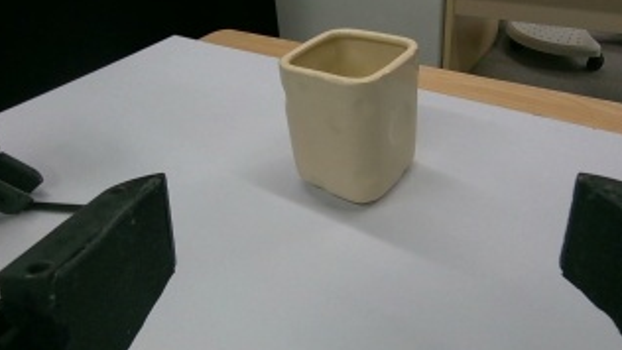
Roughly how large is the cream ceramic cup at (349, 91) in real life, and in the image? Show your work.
True size ~ 13.2 cm
Edge pixels: (349, 30), (349, 199)
Size in the image = 199 - 30 = 169 px
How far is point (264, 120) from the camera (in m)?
0.446
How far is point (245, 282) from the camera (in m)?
0.281
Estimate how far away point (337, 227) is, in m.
0.314
